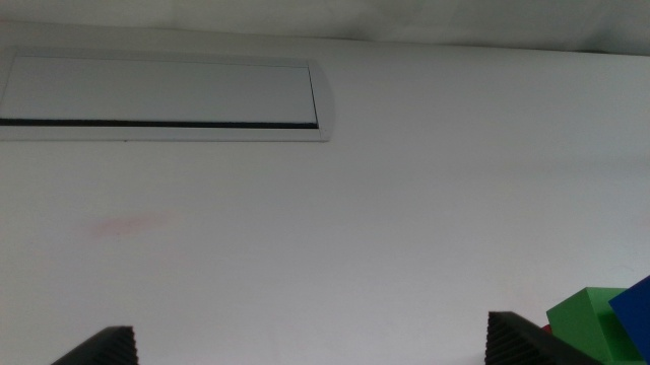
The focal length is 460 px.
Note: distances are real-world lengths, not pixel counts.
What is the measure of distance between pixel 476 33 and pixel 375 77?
0.162m

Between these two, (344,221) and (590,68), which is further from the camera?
(590,68)

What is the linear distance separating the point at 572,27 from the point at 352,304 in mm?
480

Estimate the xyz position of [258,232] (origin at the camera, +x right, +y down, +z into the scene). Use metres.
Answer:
(-0.061, 0.041, 0.390)

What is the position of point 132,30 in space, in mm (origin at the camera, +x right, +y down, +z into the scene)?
(-212, -166, 497)

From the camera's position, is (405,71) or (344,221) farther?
(405,71)

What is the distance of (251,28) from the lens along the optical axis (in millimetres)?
523

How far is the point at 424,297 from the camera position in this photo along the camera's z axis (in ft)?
1.246

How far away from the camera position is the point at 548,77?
0.566 m

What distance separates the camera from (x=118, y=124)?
0.427 m

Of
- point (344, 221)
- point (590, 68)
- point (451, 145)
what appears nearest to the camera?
point (344, 221)

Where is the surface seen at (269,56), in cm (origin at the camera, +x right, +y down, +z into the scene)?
(-6.7, -14.4, 51.2)

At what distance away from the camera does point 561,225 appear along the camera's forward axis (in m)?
0.441

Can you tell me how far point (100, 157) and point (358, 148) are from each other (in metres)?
0.236

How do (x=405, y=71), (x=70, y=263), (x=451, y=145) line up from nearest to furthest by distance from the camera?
(x=70, y=263) < (x=451, y=145) < (x=405, y=71)

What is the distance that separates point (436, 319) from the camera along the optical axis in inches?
14.58

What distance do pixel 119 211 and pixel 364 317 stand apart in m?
0.218

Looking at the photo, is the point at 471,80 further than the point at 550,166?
Yes

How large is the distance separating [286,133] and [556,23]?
0.389 metres

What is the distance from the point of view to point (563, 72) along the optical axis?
576 millimetres

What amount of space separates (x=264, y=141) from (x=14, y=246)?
220 millimetres

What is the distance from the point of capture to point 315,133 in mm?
460

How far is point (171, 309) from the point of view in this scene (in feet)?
1.131
